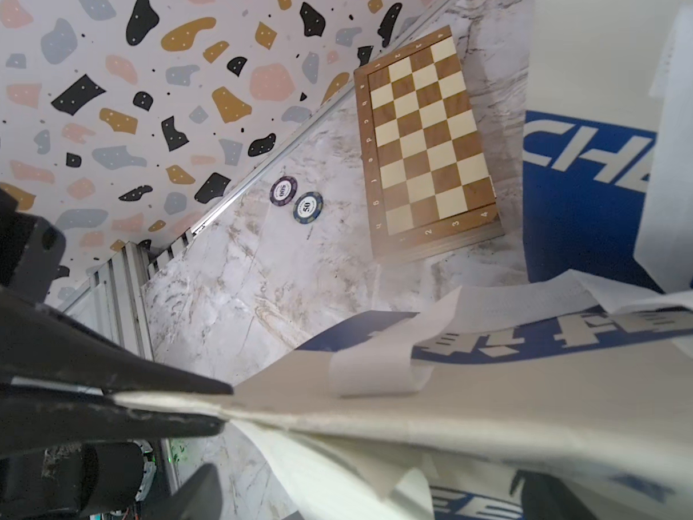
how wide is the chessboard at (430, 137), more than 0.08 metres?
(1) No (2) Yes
(2)
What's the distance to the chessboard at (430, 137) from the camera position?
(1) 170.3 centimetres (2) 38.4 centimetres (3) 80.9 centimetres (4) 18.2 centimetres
(2)
